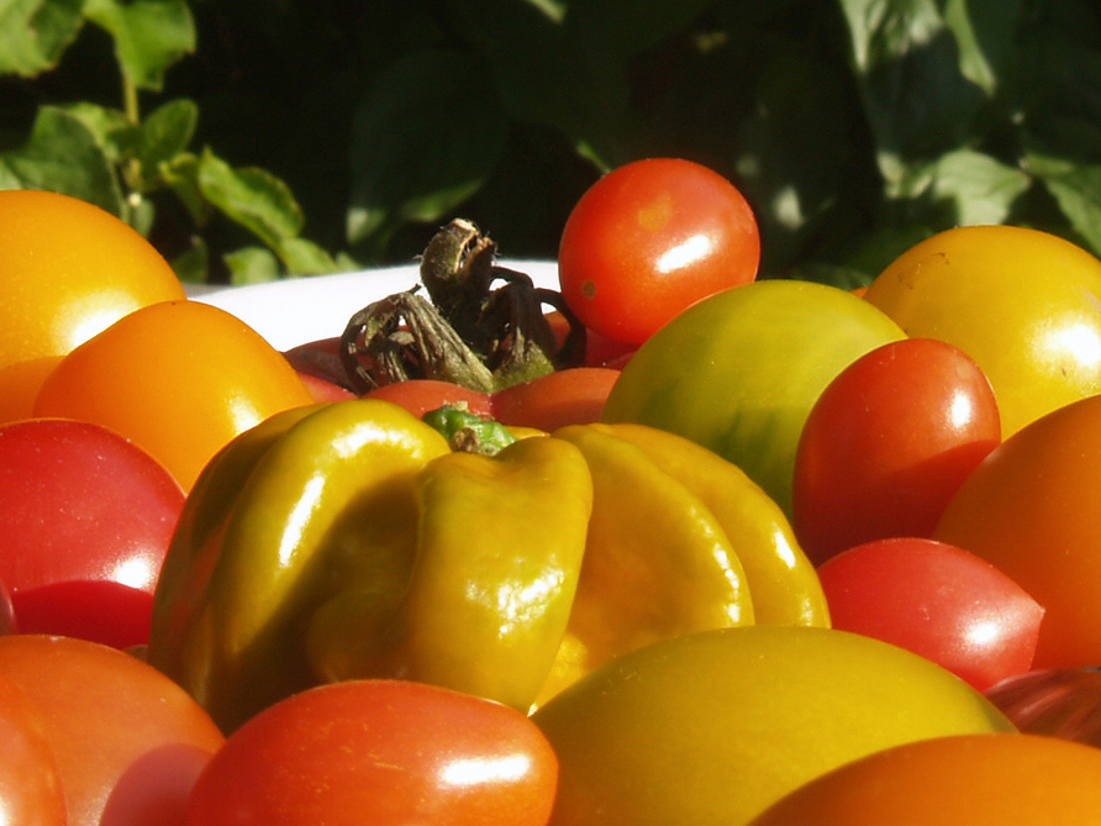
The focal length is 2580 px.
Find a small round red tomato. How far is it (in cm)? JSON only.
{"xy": [373, 790], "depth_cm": 23.4}
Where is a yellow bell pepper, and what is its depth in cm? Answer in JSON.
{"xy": [459, 557], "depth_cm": 28.1}
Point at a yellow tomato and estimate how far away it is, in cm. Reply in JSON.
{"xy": [706, 757], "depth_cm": 26.4}
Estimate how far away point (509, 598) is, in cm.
28.3
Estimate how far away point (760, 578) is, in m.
0.311
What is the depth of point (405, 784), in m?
0.235
